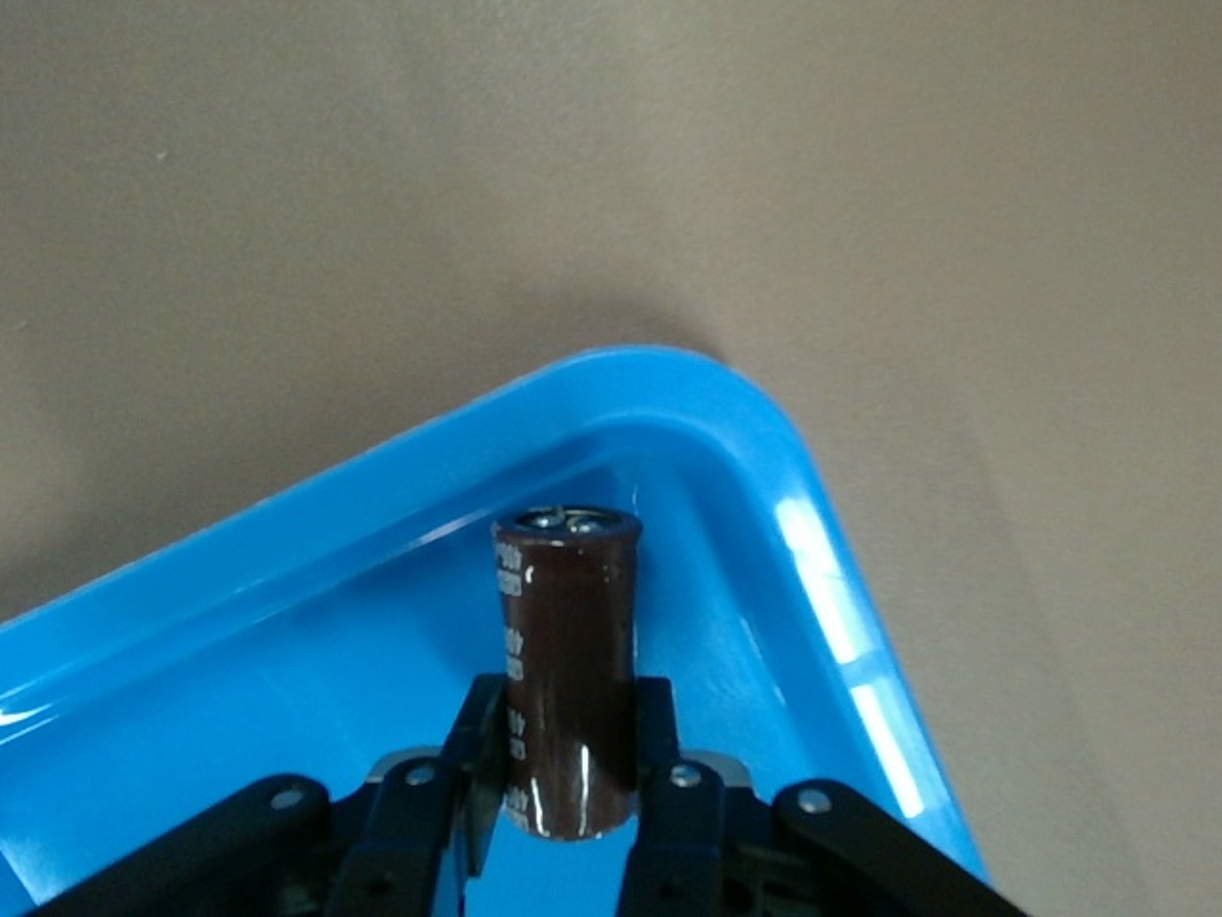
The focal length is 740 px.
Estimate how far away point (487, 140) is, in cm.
16.0
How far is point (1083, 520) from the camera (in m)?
0.174
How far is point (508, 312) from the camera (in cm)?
16.6
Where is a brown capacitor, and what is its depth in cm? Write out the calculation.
Pixel: (566, 558)
Opposite edges: (567, 507), (567, 839)
Apparent span = 839 - 507 = 332 px
True span: about 6.5 cm
Depth = focal length * true span / apparent span = 740 * 6.5 / 332 = 14.5 cm
